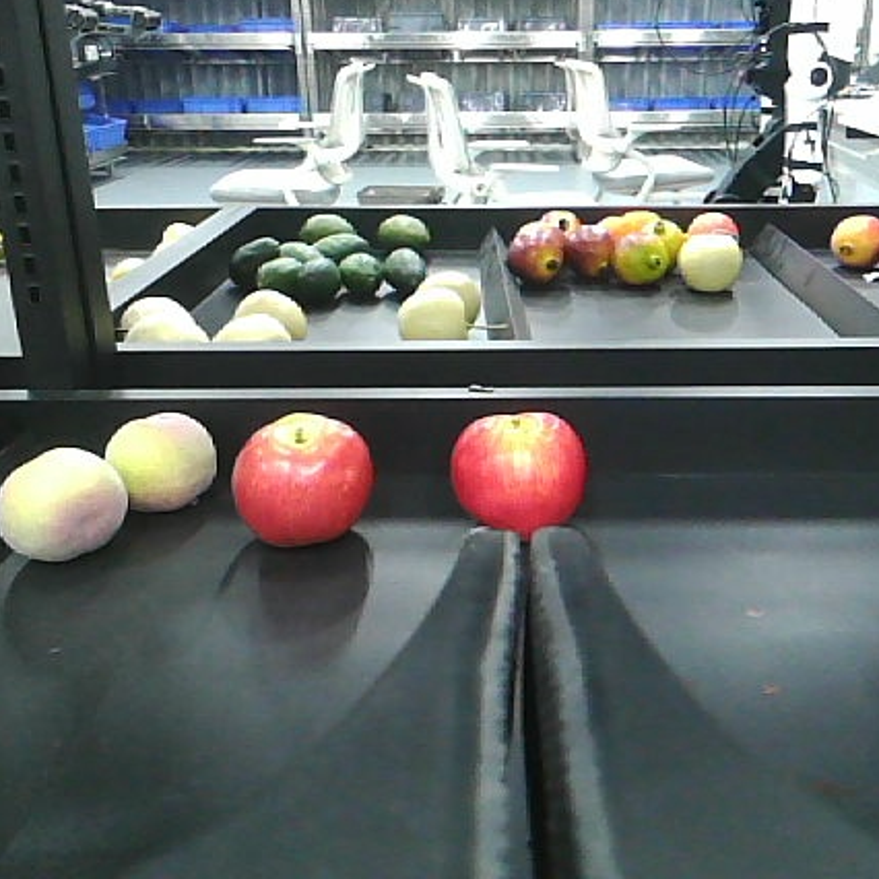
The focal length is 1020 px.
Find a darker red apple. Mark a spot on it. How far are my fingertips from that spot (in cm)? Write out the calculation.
Where the fingertips would meet: at (525, 608), depth ≈ 12.0 cm
Darker red apple: at (304, 475), depth ≈ 69.9 cm
Ahead = object depth - fingertip depth = 69.9 - 12.0 = 57.9 cm
Right of the fingertips ≈ -15.1 cm
Down from the fingertips ≈ 5.3 cm
Total distance = sqrt(ahead^2 + right^2 + down^2) = sqrt(57.9^2 + (-15.1)^2 + 5.3^2) = 60.1 cm
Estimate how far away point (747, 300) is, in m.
1.353
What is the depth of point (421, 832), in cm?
6.1
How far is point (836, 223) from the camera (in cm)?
160.0
